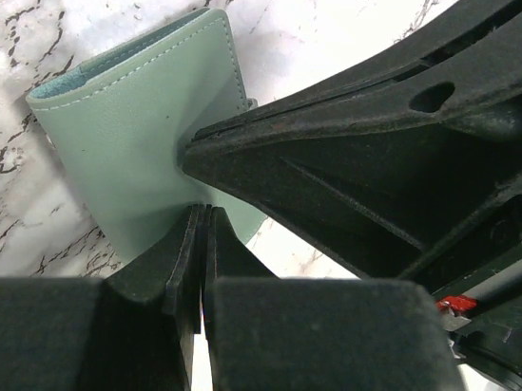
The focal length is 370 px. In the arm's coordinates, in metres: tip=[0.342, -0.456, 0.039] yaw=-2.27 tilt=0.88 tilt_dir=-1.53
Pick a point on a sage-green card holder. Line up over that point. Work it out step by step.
Sage-green card holder: pixel (120, 116)
Where the gripper would land: (173, 199)
Gap right in the image ≈ -0.033 m
Gap up in the image ≈ 0.044 m
Image right, in the arm's axes = (cos(yaw), sin(yaw)) = (cos(-2.27), sin(-2.27)) = (-0.644, -0.765)
Image up, in the arm's axes = (-sin(yaw), cos(yaw)) = (0.765, -0.644)
Move = gap right · image right + gap up · image up = -0.033 · (-0.644, -0.765) + 0.044 · (0.765, -0.644) = (0.055, -0.003) m
Target = tip + move = (0.342, -0.456) + (0.055, -0.003) = (0.397, -0.459) m
Length of the move = √(0.055² + (-0.003)²) = 0.055 m
Lined up before the move (within 0.02 m)? 0.055 ≥ 0.02, so no
